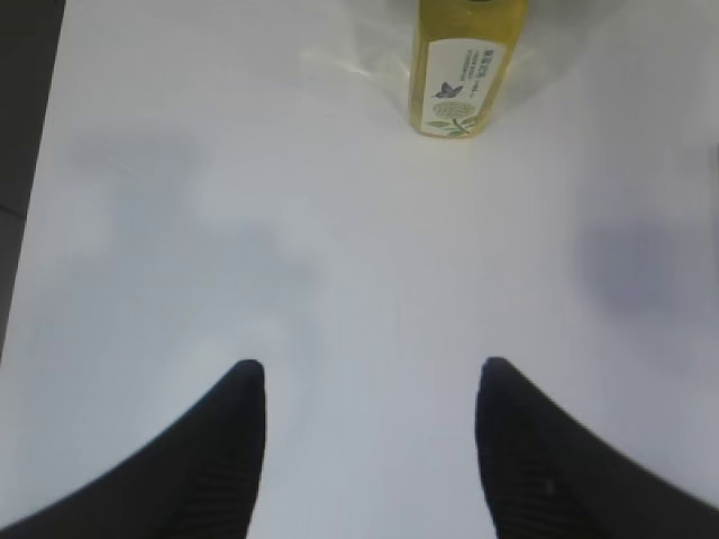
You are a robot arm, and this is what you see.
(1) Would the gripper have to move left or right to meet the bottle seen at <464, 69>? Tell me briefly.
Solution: Looks like right.
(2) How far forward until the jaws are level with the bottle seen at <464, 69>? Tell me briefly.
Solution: 25.1 cm forward.
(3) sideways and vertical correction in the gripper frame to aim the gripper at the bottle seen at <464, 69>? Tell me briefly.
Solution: Move 5.9 cm right and 5.6 cm up.
